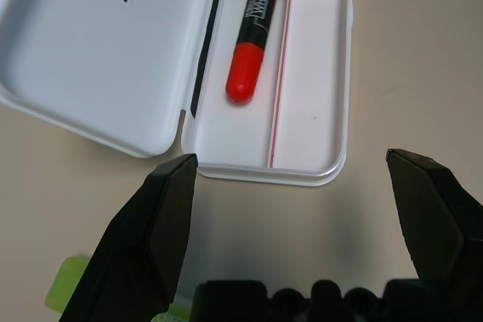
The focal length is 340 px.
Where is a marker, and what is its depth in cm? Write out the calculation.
Location: (247, 58)
Edges: (243, 20), (270, 26)
Apparent size = sqrt((270 - 243)**2 + (26 - 20)**2) = 28 px
Real size ~ 1.6 cm
Distance = focal length * real size / apparent size = 340 * 1.6 / 28 = 19.4 cm
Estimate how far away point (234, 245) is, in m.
0.17
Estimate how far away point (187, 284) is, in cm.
16.2
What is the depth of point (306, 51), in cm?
19.9
